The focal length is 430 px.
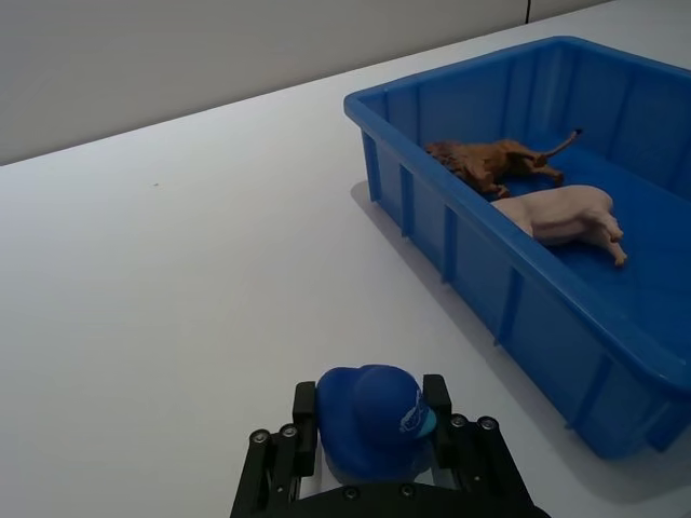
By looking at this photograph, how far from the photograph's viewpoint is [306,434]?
0.490 ft

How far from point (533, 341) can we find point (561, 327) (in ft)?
0.083

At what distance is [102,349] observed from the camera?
22.6cm

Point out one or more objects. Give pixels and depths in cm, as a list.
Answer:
- blue rounded toy (371, 421): 12.9 cm
- lion (486, 161): 27.1 cm
- box wall (465, 237): 19.4 cm

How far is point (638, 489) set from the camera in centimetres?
15.5

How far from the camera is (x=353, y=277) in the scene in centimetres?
24.1

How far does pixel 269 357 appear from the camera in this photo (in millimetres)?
210

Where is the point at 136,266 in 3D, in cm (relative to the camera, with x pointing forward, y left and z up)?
(27.0, 13.4, -0.9)

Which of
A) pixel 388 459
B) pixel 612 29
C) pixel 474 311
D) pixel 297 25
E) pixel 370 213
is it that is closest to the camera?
pixel 388 459

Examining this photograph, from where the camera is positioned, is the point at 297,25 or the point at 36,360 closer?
the point at 36,360

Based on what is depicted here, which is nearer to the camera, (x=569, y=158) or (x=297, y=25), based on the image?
(x=569, y=158)

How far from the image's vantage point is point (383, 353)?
20.4 centimetres

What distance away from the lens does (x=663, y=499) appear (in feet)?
0.498

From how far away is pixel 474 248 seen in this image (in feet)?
0.624

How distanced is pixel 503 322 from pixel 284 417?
10.6 cm

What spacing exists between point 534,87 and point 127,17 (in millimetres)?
355

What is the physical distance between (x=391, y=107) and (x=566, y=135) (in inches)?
5.71

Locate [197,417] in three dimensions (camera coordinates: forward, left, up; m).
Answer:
(0.193, 0.069, -0.075)
